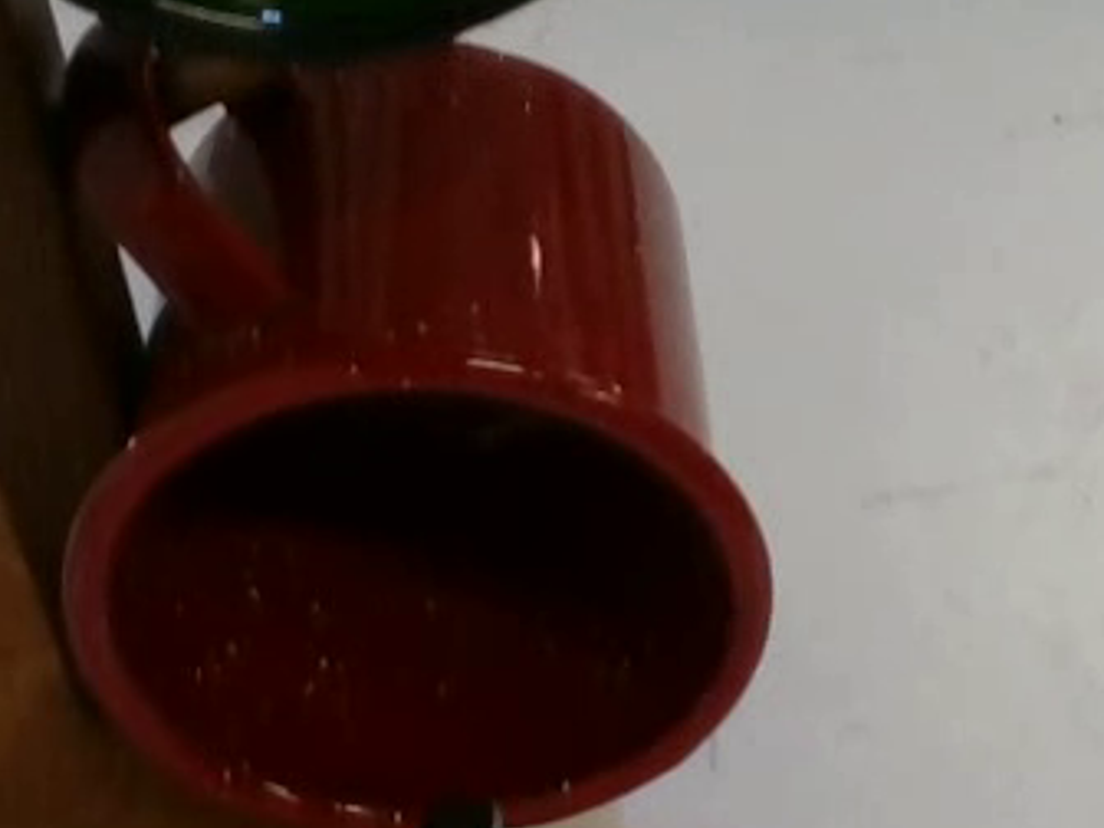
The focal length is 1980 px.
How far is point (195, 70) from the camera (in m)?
0.261
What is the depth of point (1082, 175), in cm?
46.5
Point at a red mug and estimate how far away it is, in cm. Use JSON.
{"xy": [415, 550], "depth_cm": 34.7}
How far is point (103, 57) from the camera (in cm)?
26.0
